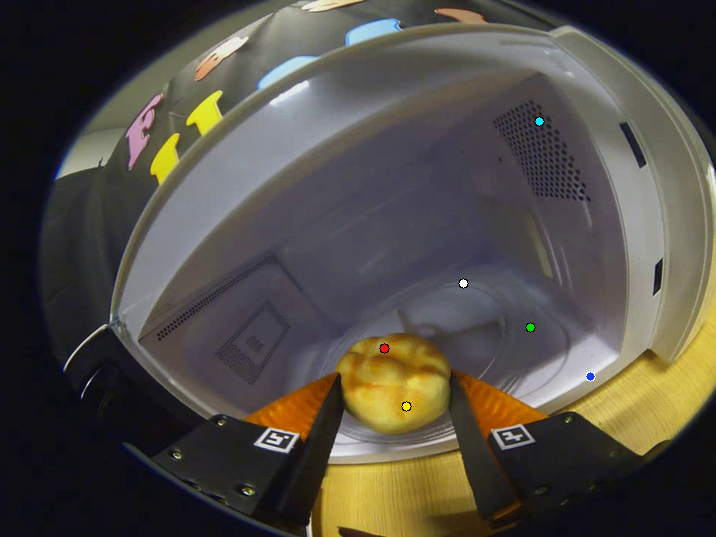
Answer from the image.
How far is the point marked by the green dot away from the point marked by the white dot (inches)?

4.3 in.

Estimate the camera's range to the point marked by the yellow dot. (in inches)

3.8 in.

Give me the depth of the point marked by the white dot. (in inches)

9.8 in.

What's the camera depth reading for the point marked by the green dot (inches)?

5.6 in.

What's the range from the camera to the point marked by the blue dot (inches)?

3.0 in.

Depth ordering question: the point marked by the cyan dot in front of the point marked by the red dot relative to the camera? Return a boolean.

True

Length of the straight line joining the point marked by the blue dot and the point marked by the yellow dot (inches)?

4.3 in.

